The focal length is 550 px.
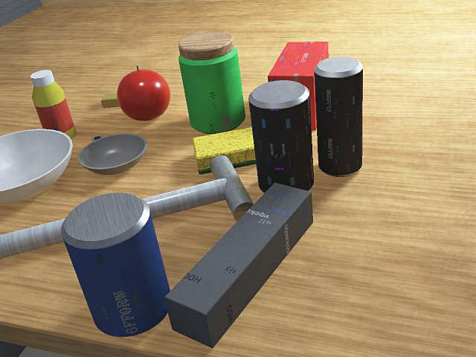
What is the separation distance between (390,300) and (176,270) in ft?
0.69

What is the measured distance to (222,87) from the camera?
0.74 meters

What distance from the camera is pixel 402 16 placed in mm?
1117

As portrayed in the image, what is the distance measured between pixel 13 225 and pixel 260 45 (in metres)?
0.61

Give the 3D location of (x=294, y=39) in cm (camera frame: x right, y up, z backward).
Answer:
(11.1, 27.5, -108.2)

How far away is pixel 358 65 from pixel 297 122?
95mm

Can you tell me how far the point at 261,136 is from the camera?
594 mm

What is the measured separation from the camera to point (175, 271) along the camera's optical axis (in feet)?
1.81

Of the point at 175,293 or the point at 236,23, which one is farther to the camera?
the point at 236,23

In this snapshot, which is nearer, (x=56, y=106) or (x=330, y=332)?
(x=330, y=332)

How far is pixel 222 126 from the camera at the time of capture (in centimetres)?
77.4

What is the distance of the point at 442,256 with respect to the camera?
523 mm

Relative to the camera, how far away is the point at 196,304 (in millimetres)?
452

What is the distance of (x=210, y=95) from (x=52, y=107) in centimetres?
23.5

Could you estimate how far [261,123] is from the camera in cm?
58.4

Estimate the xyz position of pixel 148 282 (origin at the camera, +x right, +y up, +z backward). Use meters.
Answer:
(-0.076, -0.088, -0.463)

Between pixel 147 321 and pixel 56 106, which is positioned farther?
pixel 56 106
